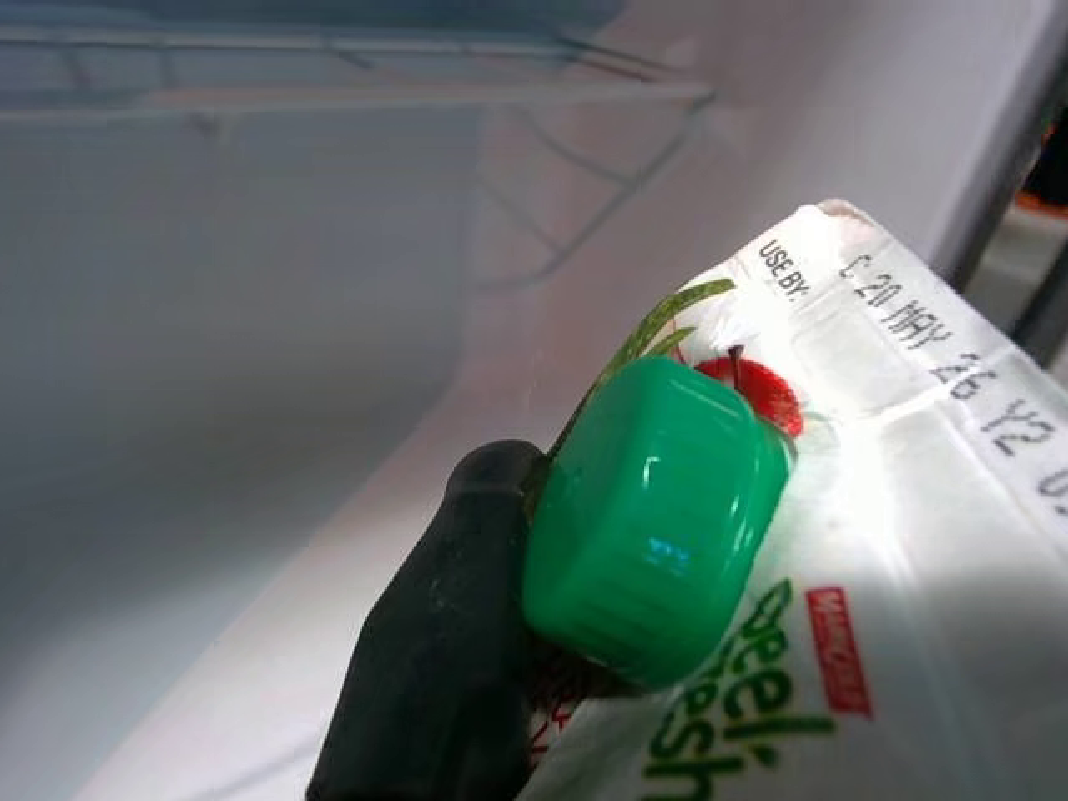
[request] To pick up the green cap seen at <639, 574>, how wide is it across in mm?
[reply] ~22 mm.
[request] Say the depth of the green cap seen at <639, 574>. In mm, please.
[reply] ~61 mm.
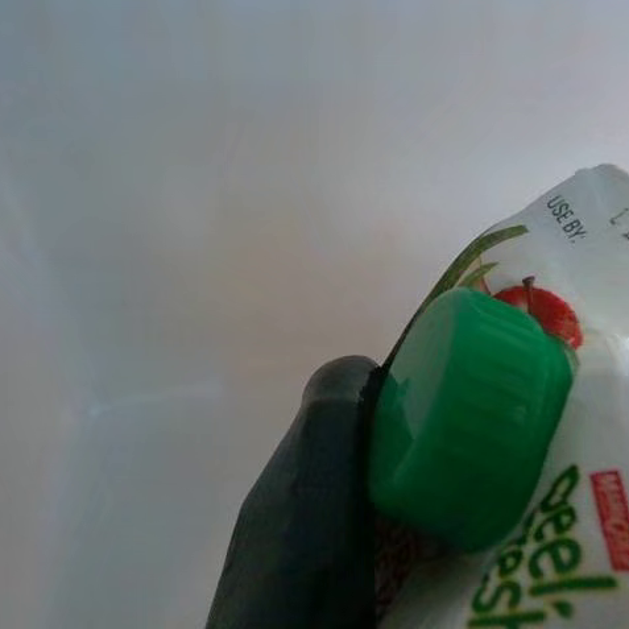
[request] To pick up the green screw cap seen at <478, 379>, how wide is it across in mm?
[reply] ~22 mm.
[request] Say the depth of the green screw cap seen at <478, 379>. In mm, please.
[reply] ~59 mm.
